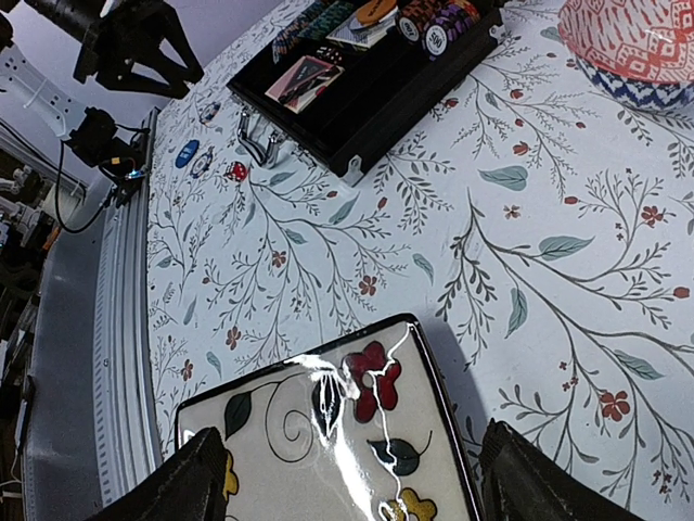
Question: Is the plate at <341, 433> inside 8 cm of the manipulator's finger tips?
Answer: nope

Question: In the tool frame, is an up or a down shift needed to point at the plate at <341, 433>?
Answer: down

